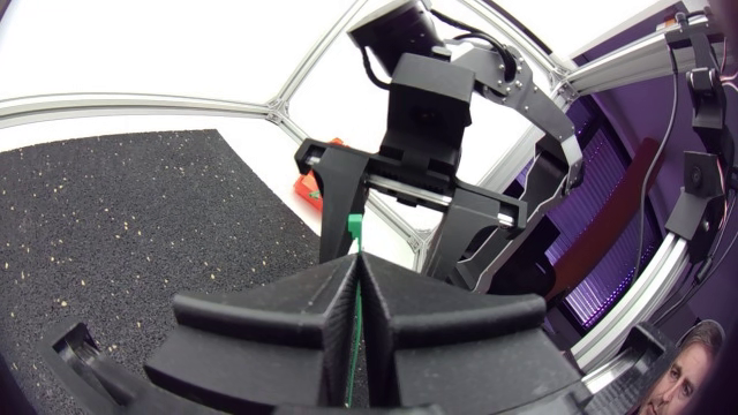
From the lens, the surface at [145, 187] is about 28.6 centimeters away.
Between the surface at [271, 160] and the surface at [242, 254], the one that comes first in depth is the surface at [242, 254].
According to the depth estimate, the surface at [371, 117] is 83.9 centimeters from the camera.
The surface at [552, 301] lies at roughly 143.3 centimeters from the camera.
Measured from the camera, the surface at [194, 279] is 25.2 centimeters away.
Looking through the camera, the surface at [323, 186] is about 17.6 centimeters away.
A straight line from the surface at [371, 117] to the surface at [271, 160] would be 36.7 centimeters long.
